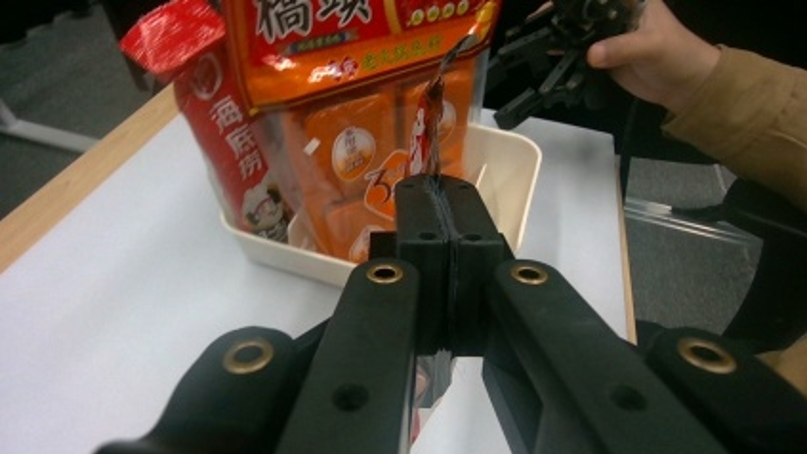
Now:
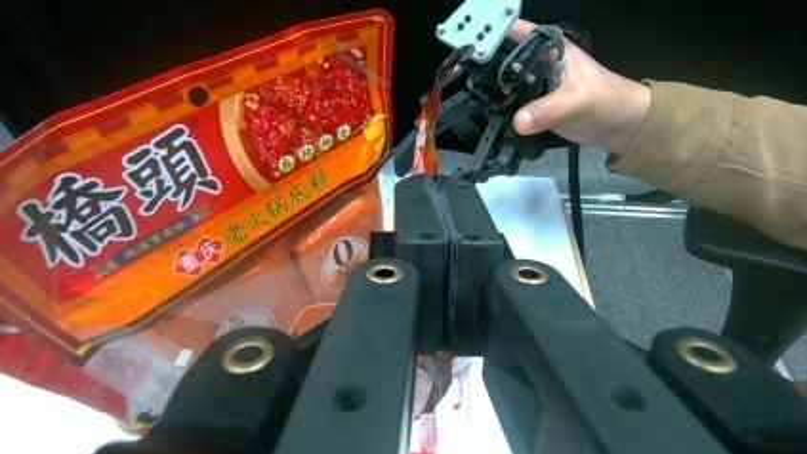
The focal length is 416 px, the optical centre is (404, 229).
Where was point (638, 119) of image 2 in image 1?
[701, 76]
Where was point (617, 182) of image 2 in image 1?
[665, 194]
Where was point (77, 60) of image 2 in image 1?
out of view
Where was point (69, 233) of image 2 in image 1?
[274, 12]
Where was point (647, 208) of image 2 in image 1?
[691, 224]
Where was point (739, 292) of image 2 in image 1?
[765, 263]
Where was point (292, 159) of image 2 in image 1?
[422, 15]
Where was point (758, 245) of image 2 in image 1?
[791, 218]
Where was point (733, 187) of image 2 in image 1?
[779, 157]
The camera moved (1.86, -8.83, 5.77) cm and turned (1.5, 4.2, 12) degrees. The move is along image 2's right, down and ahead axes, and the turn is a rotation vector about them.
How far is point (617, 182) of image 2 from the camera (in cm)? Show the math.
Same point in image 1: (665, 194)
Lens distortion: small
With the camera's turn undone = (665, 194) rotated by (-1.5, -4.2, -12) degrees = (613, 158)
Shift in y = 158 - 182 = -24 px
Pixels from centre = 158 - 229 = -71 px
Depth = (focal length * move down - pixels from centre * move ahead) / shift = (416 * (-8.83) - (-71) * 5.77) / (-24) = (-3673.28 - (-409.67)) / (-24) = -3263.61 / (-24) = 136.0 cm
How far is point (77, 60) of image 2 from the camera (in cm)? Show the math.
Same point in image 1: out of view, so can't triangulate
Depth: about 110.7 cm
